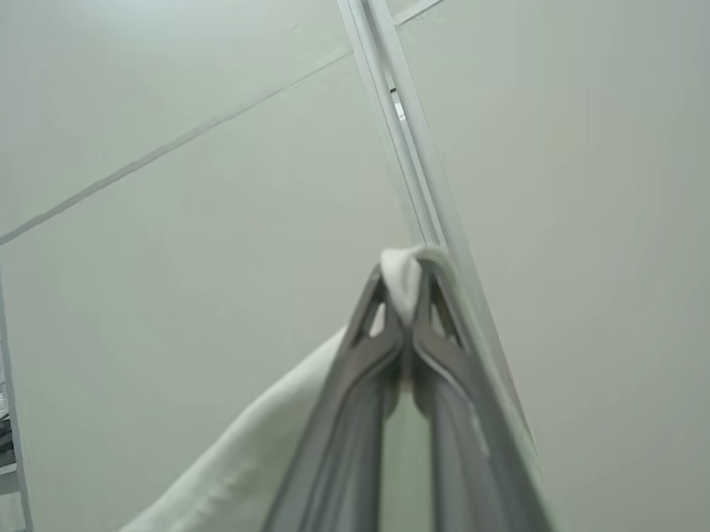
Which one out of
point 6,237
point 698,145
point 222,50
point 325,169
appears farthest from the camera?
point 6,237

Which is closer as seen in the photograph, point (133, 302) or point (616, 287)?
point (616, 287)

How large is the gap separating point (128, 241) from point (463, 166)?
70.8 cm

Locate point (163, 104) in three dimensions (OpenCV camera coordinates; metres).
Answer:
(-0.392, -0.334, 1.036)

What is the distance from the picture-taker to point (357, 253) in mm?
796

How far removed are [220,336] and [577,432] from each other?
61.4 cm

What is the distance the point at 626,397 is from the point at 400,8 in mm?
681

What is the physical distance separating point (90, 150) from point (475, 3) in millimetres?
881

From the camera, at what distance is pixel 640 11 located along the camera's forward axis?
598mm

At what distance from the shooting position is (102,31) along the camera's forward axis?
3.766ft

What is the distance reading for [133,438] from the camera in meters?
0.98

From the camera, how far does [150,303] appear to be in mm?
995

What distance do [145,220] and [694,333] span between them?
0.98 meters

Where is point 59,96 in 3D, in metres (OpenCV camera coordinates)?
(-0.691, -0.401, 1.197)

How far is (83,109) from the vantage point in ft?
3.78

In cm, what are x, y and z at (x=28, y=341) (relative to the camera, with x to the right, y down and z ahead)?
(-72.5, 16.7, 116.4)

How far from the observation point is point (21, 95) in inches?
50.16

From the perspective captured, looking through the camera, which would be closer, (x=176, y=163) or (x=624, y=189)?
(x=624, y=189)

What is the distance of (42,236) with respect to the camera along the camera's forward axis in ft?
3.84

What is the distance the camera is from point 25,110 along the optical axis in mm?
1257

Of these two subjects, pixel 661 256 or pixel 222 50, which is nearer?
pixel 661 256

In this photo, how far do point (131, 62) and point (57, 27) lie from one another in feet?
1.01

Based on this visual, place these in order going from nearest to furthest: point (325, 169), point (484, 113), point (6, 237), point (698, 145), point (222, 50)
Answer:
point (698, 145) → point (484, 113) → point (325, 169) → point (222, 50) → point (6, 237)
